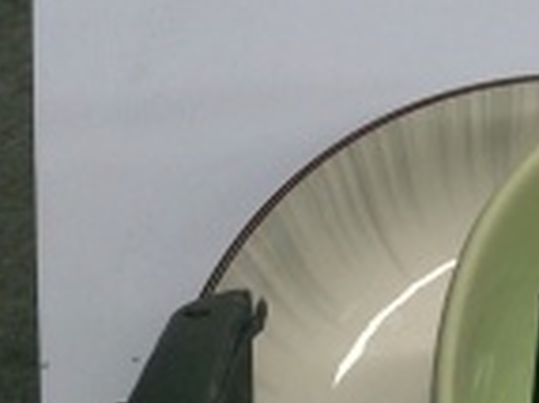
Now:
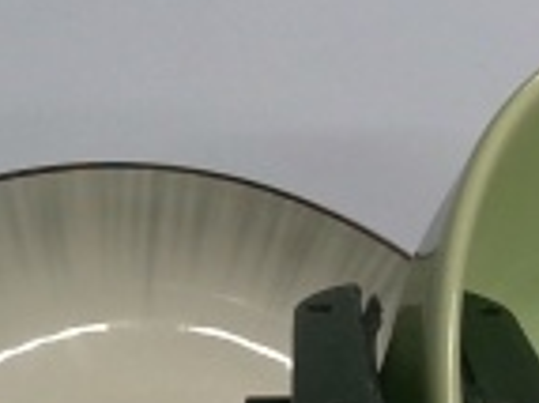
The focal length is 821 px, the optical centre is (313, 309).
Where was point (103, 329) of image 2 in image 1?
hidden
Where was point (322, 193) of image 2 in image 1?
out of view
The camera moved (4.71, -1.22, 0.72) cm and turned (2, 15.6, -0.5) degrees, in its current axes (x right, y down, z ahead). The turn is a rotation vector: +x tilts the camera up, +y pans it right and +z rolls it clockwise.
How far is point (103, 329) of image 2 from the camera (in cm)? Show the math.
Match in image 1: hidden, so can't triangulate
Depth ≈ 18.1 cm
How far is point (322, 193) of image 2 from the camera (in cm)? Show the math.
Match in image 1: out of view, so can't triangulate
Depth ≈ 23.5 cm
